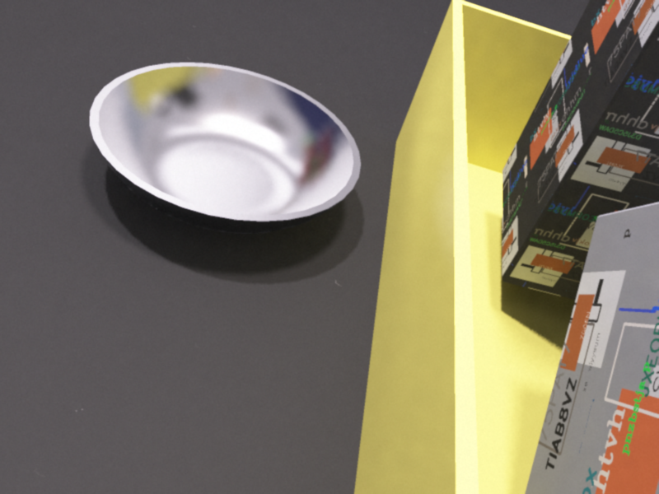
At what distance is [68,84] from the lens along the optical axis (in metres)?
0.307

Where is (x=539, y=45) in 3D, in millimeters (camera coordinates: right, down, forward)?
(91, -87, 302)

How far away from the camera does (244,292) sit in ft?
0.793

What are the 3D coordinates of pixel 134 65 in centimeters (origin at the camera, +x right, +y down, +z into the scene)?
(-9.3, -8.7, 33.3)

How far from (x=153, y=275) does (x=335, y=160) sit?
3.57 inches

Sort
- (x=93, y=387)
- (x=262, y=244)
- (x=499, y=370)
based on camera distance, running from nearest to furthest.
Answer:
(x=93, y=387)
(x=499, y=370)
(x=262, y=244)

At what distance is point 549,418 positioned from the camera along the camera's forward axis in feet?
0.610

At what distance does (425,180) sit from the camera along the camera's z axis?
0.761ft

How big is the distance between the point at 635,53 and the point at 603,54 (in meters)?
0.025

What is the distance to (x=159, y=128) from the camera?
0.941 feet

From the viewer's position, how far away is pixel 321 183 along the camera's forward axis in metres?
0.282

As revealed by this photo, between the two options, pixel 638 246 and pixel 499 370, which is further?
pixel 499 370

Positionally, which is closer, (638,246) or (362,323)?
(638,246)

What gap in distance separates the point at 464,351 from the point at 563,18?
0.495 metres

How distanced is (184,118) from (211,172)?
1.26 inches

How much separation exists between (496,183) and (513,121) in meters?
0.030

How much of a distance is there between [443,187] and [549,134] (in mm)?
66

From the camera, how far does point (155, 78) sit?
286mm

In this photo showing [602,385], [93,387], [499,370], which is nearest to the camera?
[602,385]

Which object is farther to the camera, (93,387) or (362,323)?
(362,323)

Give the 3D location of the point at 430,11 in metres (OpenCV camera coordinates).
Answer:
(0.071, -0.167, 0.494)

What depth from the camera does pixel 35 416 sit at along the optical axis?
0.615 feet

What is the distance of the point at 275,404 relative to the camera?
0.211 m
